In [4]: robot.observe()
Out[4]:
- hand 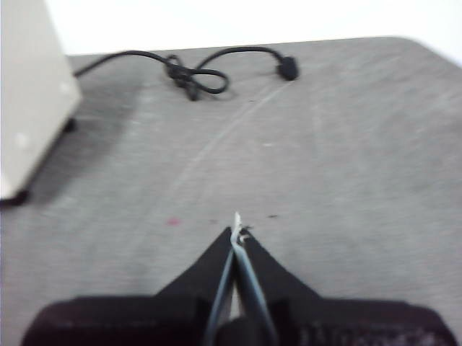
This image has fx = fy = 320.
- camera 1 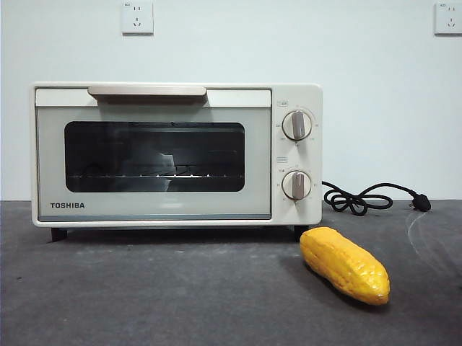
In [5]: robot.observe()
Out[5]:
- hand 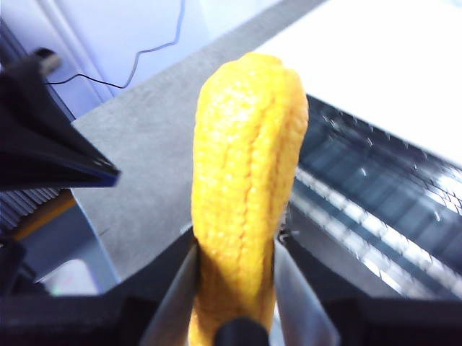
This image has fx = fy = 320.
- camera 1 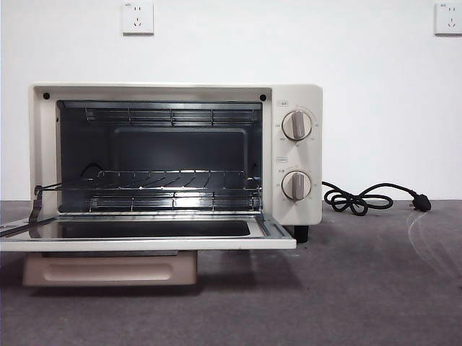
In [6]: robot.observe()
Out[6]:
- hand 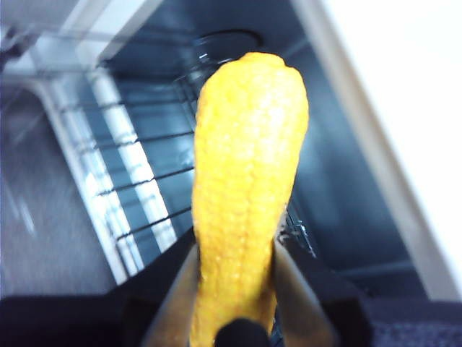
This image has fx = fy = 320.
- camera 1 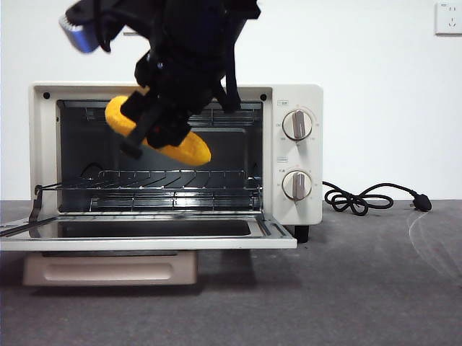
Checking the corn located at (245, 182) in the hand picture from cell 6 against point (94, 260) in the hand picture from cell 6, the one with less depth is the corn located at (245, 182) in the hand picture from cell 6.
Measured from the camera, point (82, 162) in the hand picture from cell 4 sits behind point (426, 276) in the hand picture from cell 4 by thirteen centimetres.
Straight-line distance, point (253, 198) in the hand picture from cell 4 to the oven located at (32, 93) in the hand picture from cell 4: twenty-four centimetres.
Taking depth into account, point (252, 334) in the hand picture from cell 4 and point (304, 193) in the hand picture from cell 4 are twenty-three centimetres apart.
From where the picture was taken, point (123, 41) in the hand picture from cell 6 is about twenty-one centimetres away.
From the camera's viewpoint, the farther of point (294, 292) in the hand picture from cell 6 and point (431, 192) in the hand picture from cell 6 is point (431, 192) in the hand picture from cell 6.
